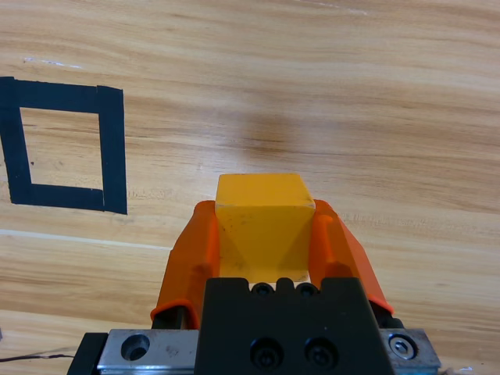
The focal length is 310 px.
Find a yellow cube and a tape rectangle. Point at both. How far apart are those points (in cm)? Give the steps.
Yellow cube: pixel (266, 223), depth ≈ 12.9 cm
Tape rectangle: pixel (64, 147), depth ≈ 24.3 cm
Offset across the image ≈ 16.3 cm
Depth offset = 24.3 − 12.9 = 11.4 cm
Total distance = √(offset across the image² + depth offset²) = √(16.3² + 11.4²) = 19.9 cm
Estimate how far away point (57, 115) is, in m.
0.235
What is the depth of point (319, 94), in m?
0.222
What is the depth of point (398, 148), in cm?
23.3
